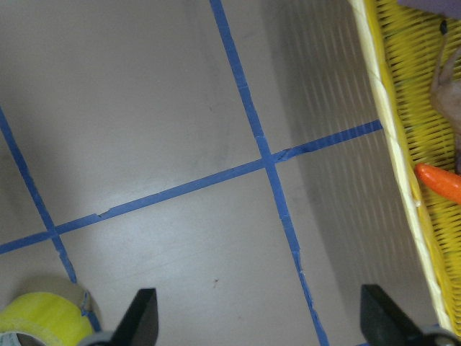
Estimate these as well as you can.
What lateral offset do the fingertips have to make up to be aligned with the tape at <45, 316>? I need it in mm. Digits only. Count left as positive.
206
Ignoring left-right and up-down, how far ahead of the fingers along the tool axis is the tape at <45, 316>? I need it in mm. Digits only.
171
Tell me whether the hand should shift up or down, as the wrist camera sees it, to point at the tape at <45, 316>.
down
